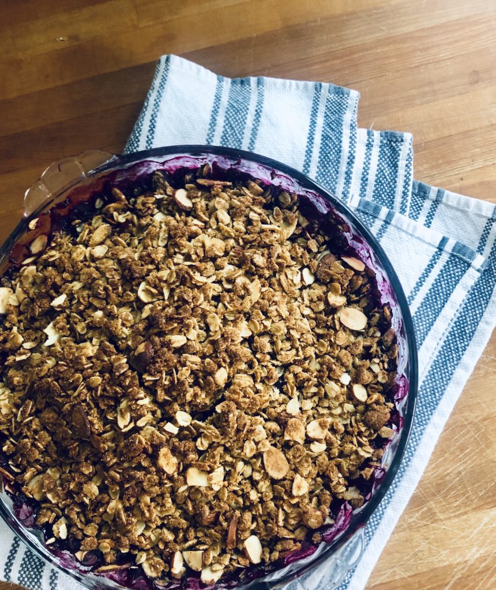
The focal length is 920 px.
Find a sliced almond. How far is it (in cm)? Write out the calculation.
Position in the image: (232, 533)
Opposite edges: (229, 549), (236, 513)
Apparent span = √((236 - 229)² + (549 - 513)²) = 37 px
Physical span ≈ 2.0 cm
Depth = focal length × physical span / apparent span = 920 × 2.0 / 37 = 49.7 cm
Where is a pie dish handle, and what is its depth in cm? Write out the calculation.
Position in the image: (63, 177)
Opposite edges: (24, 203), (105, 150)
Apparent span = √((105 - 24)² + (203 - 150)²) = 97 px
Physical span ≈ 6.0 cm
Depth = focal length × physical span / apparent span = 920 × 6.0 / 97 = 56.9 cm
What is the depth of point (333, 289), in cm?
51.6
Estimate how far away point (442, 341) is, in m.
0.585
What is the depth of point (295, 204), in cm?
53.2
